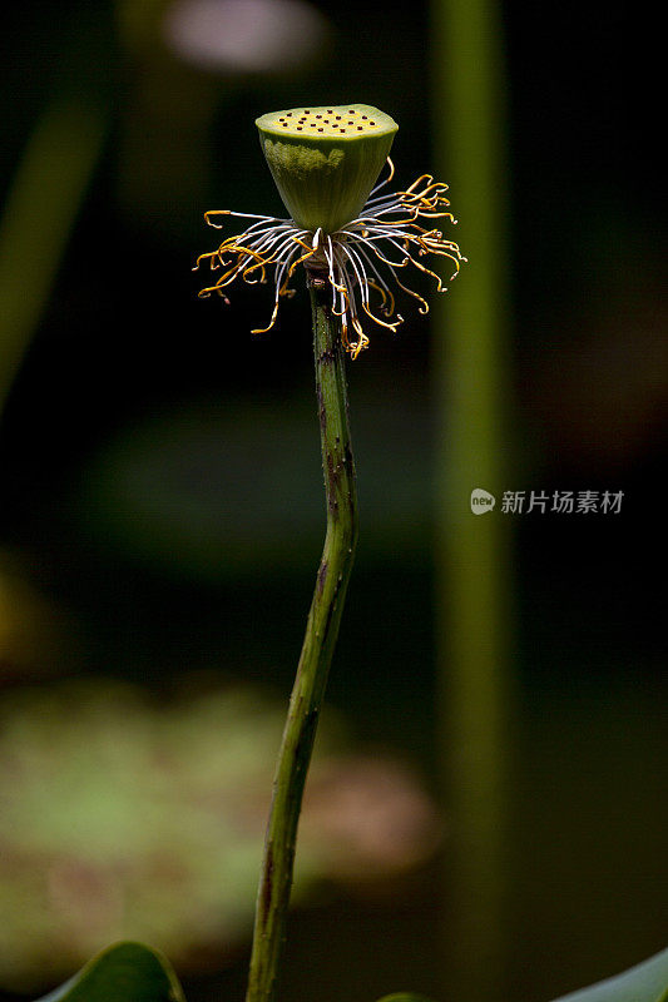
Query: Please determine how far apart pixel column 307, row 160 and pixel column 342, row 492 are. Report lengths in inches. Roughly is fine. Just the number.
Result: 4
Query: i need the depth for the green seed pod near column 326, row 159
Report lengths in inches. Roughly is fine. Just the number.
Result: 20
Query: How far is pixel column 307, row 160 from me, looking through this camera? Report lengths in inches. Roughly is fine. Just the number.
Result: 20
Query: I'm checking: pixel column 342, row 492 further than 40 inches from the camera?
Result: no
